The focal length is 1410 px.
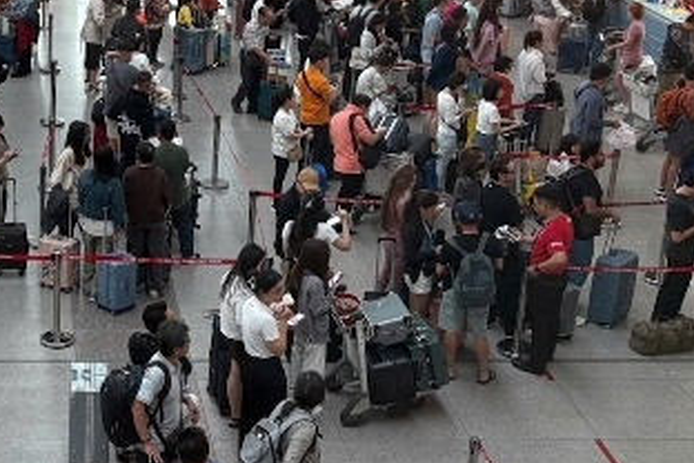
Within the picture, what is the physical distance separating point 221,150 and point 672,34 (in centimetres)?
578

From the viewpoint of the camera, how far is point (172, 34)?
1902cm

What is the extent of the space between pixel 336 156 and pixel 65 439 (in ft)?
13.5

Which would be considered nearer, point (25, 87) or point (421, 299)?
point (421, 299)

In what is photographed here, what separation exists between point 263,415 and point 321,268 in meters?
1.01

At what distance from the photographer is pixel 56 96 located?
1618 cm

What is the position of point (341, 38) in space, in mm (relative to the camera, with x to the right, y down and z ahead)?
(-68, -2244, 16438)

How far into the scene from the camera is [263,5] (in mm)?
17552

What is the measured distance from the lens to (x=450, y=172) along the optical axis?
13.0 m

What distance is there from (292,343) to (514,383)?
5.68 ft

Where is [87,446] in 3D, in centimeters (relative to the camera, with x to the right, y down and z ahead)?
(-160, 133, 862)

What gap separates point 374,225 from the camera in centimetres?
1311

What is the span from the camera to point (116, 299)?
10.9 m

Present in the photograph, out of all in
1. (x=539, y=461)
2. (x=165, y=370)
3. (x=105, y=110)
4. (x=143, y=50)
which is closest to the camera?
(x=165, y=370)

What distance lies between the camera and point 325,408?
9.82 metres

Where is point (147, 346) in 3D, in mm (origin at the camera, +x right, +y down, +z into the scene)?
(-1079, 622, 7576)

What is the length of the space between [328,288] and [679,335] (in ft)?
10.7

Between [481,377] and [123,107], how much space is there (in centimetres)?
428

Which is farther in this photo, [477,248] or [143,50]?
[143,50]

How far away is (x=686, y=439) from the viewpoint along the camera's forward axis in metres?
9.85

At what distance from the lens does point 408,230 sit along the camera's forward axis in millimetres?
10346

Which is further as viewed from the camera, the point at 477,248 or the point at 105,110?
the point at 105,110

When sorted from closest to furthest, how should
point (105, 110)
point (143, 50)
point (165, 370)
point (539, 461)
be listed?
1. point (165, 370)
2. point (539, 461)
3. point (105, 110)
4. point (143, 50)
